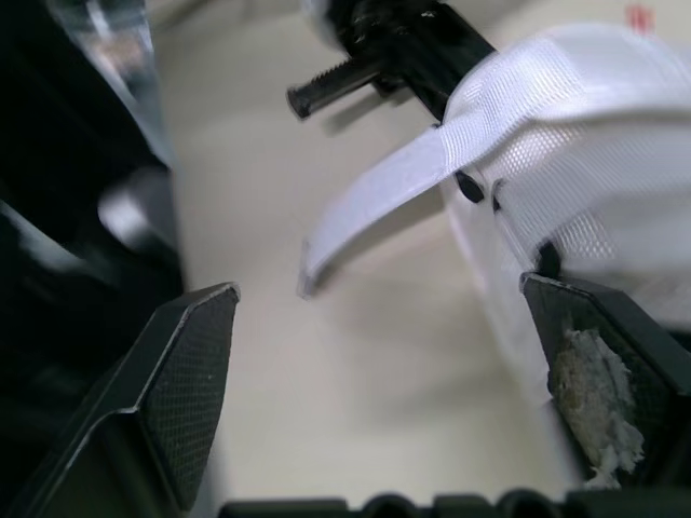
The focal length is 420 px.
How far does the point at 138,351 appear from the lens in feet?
0.220

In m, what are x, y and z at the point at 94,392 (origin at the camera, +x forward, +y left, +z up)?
(0.062, 0.038, -0.019)

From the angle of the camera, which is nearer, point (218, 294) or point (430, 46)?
point (218, 294)

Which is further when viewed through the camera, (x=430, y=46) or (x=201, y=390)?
(x=430, y=46)

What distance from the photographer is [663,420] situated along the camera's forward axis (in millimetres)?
60

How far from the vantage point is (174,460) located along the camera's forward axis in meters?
0.065

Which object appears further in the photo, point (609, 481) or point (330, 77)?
point (330, 77)

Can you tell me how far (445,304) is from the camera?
0.185 meters

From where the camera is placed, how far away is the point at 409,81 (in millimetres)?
195

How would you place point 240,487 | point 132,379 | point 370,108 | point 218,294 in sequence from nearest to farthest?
point 132,379
point 218,294
point 240,487
point 370,108

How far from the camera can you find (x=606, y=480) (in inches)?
2.90

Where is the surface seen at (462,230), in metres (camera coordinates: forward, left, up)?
(0.190, -0.051, 0.015)

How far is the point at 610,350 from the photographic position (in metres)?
0.070

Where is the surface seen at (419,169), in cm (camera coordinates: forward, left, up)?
(13.8, -2.3, 3.1)

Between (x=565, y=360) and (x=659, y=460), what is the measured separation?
0.94 inches

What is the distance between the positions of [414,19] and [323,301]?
0.428 feet

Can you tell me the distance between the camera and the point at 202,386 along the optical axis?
0.076 metres

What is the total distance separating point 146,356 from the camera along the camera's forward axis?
0.216 ft

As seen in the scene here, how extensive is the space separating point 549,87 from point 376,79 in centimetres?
11.3

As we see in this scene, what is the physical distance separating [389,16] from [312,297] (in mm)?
130

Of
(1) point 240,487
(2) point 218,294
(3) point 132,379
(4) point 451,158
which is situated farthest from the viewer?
(1) point 240,487

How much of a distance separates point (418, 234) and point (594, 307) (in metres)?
0.130
